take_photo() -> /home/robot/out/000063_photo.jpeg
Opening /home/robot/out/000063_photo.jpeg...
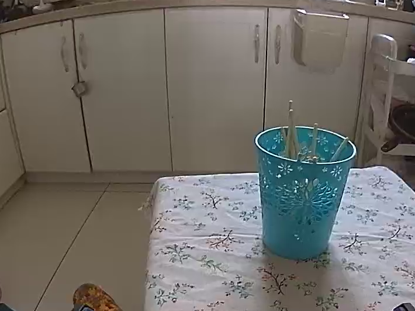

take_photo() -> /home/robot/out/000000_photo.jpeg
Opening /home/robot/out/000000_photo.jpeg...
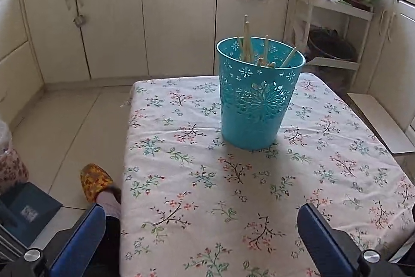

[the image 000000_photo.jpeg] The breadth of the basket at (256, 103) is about 4.4 inches.
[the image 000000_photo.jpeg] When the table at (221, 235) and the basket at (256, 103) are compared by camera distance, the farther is the basket.
